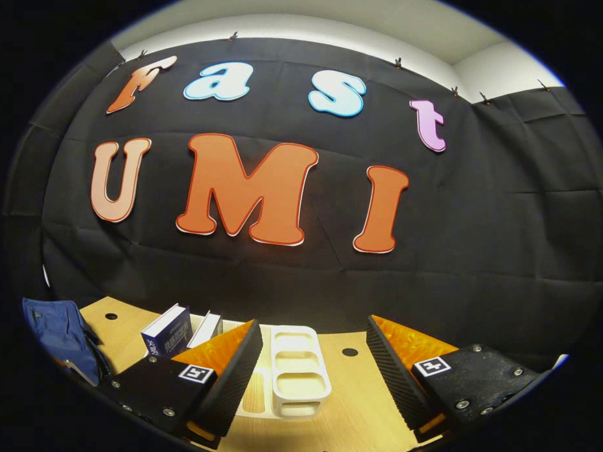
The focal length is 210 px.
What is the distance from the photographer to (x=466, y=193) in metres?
0.60

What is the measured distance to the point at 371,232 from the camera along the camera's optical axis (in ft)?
1.80

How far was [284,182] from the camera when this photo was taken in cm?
50.2

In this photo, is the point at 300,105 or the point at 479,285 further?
the point at 479,285

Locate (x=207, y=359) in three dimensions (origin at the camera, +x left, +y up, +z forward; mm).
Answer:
(49, -78, 79)

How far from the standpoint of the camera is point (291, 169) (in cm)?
50.0

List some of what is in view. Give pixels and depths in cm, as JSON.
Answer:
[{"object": "bookshelf", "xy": [298, 372], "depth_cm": 27.8}]

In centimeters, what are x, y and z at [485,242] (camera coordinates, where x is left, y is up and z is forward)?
(-78.2, -7.6, 63.0)

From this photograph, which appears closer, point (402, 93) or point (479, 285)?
point (402, 93)

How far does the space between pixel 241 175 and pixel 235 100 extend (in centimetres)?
26.4

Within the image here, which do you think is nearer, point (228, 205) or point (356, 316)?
point (228, 205)

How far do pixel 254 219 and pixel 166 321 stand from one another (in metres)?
0.34

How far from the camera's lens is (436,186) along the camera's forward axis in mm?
573

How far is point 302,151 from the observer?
0.50m

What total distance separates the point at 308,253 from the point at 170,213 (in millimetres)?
396

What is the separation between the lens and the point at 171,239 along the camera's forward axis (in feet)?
1.65

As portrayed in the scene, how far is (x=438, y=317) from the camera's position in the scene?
63.2cm

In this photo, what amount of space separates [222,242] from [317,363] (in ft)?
1.30
